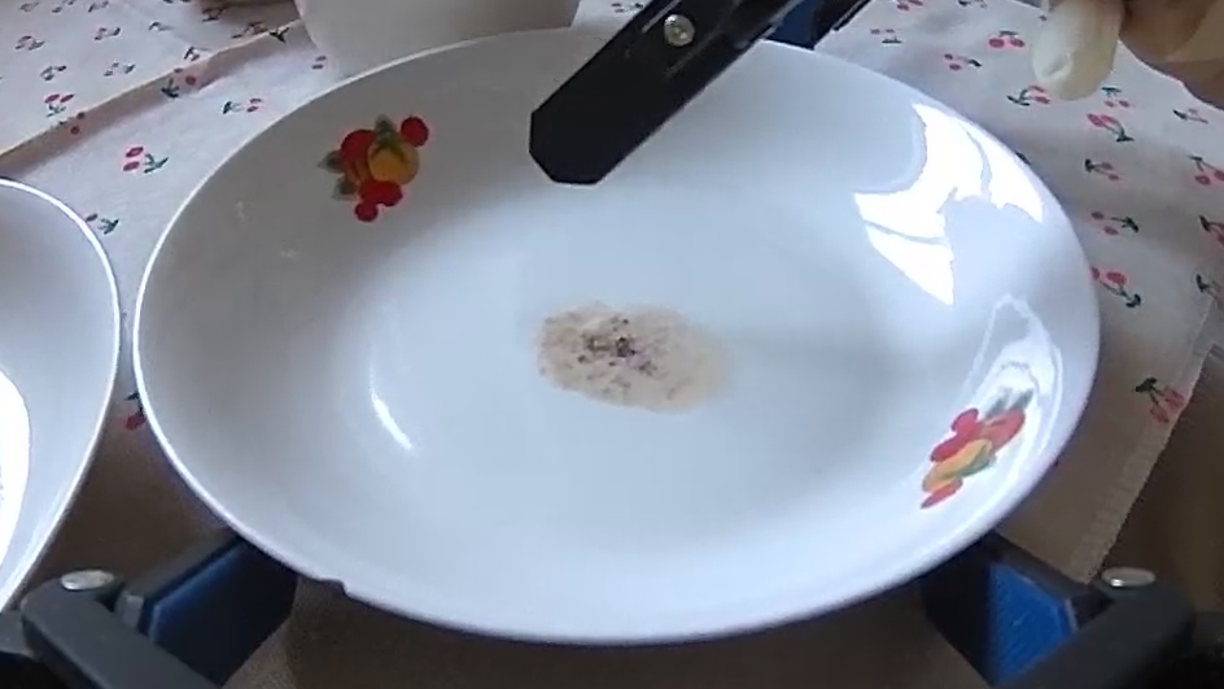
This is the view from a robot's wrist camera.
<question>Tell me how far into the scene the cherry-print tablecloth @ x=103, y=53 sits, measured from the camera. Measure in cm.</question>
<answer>It's roughly 33.5 cm from the lens.</answer>
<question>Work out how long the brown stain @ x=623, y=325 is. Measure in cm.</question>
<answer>Around 3.6 cm long.</answer>
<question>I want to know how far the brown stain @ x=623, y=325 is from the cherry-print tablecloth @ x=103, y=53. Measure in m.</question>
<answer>It comes to 0.265 m.</answer>
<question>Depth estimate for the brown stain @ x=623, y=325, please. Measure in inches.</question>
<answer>It's about 7.7 in away.</answer>
